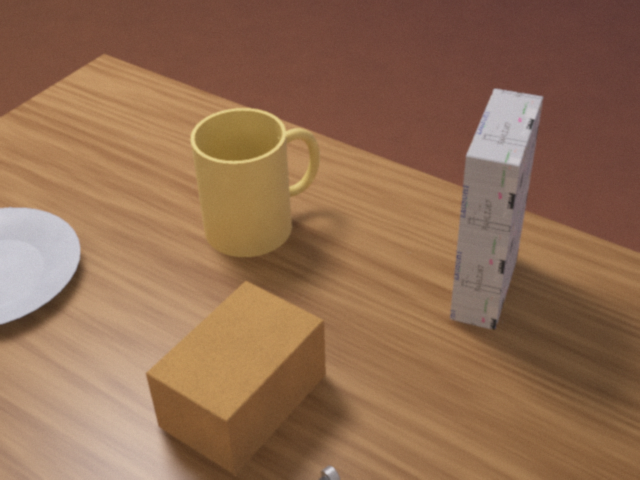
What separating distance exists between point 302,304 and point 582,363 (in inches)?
9.25

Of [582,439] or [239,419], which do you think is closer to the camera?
[239,419]

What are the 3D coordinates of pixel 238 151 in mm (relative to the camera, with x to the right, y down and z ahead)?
(-76, -82, 836)

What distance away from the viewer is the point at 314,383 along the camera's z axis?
0.700 metres

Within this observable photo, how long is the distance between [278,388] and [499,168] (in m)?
0.224

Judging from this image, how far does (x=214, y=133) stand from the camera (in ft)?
2.662

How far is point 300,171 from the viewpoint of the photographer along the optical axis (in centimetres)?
91.2

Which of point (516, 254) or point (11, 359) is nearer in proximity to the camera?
point (11, 359)

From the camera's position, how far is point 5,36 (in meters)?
2.625

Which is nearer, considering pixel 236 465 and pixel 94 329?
pixel 236 465

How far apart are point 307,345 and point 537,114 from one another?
9.65 inches

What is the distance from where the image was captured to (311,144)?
0.818 meters

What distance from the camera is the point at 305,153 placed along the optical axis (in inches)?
36.79

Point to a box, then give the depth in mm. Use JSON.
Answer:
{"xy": [238, 375], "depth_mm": 632}

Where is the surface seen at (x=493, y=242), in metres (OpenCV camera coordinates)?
(0.132, 0.002, 0.682)

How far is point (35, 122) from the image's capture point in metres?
0.991

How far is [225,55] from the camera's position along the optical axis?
98.77 inches

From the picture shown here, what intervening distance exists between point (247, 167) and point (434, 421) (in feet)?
0.845
